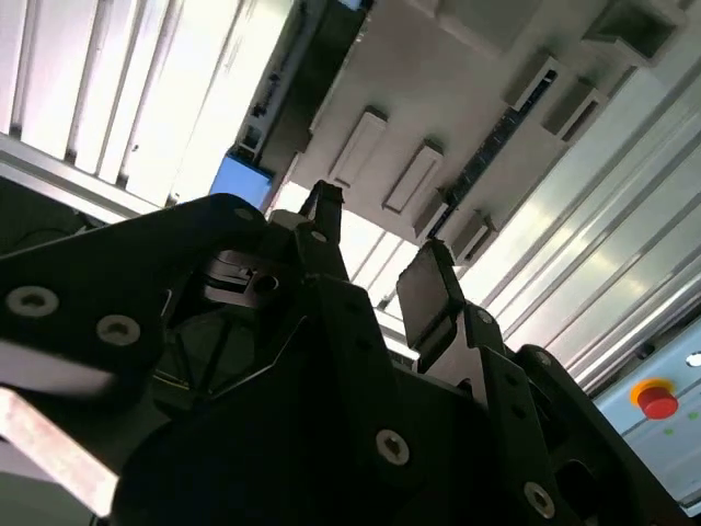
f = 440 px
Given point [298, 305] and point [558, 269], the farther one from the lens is point [558, 269].
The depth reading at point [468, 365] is 10.1cm.
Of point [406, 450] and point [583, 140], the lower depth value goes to point [406, 450].
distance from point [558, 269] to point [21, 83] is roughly 43.4cm
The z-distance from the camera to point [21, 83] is 30.2cm.
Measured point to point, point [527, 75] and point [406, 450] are 28.2cm apart.
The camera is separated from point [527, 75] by 27.8cm.
